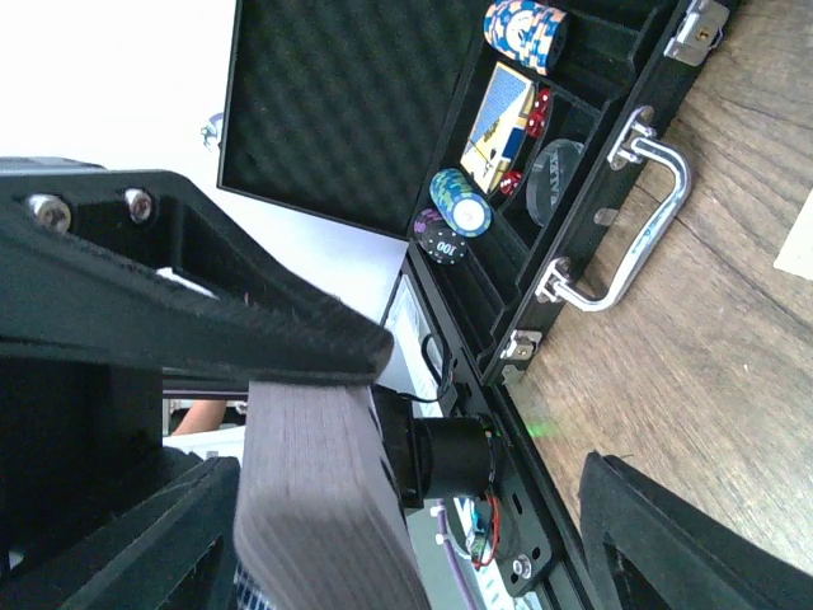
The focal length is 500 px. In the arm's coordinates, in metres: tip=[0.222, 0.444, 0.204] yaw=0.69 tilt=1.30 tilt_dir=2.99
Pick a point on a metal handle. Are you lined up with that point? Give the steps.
Metal handle: at (637, 145)
Going straight down, the gripper lands: right of the image
Gap right in the image ~ -0.060 m
Gap up in the image ~ 0.173 m
Image right, in the arm's axes = (cos(yaw), sin(yaw)) = (cos(0.69), sin(0.69)) = (0.771, 0.637)
Image up, in the arm's axes = (-sin(yaw), cos(yaw)) = (-0.637, 0.771)
Move = gap right * image right + gap up * image up = -0.060 * (0.771, 0.637) + 0.173 * (-0.637, 0.771) = (-0.156, 0.095) m
Target = tip + move = (0.222, 0.444) + (-0.156, 0.095) = (0.066, 0.539) m
Length of the move = sqrt((-0.156)**2 + 0.095**2) = 0.183 m
Lined up (within 0.02 m)? 0.183 >= 0.02, so no
